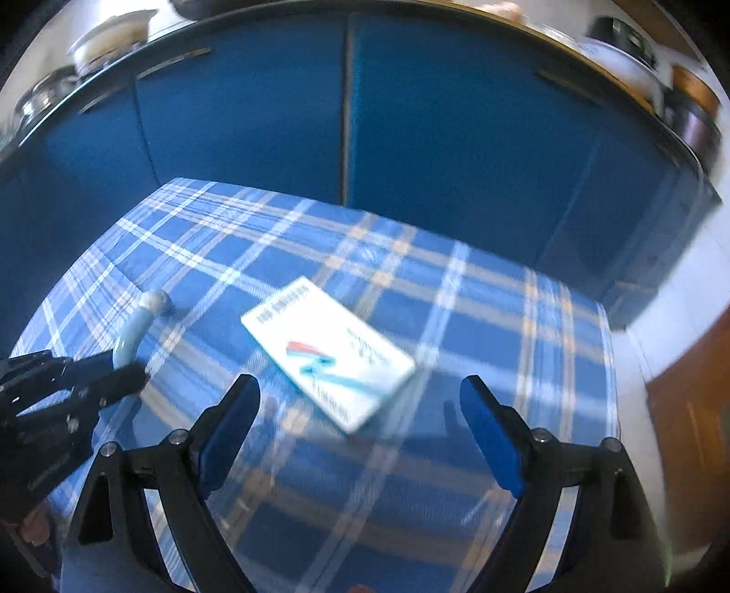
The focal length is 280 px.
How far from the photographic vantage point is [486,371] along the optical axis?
151 millimetres

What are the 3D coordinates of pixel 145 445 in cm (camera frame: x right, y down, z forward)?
(-12.5, 8.3, 10.9)

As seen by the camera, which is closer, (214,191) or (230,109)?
(214,191)

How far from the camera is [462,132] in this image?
1.193 feet

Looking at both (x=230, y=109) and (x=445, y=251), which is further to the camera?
(x=230, y=109)

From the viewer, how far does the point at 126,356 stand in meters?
0.124

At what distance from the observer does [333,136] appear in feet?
1.244

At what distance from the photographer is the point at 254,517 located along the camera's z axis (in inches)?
3.80

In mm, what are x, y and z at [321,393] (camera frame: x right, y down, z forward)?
(-18, 42, 122)

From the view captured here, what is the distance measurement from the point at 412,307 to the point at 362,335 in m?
0.052

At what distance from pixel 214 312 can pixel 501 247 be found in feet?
1.856

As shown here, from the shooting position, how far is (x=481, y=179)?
42.7 cm

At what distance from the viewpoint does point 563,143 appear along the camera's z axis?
34.3cm

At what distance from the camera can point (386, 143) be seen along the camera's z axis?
38.8 cm

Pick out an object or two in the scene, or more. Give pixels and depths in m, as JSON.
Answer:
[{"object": "box", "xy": [329, 351], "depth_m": 0.136}]

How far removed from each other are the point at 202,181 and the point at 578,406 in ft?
1.484

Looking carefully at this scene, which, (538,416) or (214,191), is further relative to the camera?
(214,191)

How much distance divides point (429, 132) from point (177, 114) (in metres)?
0.421
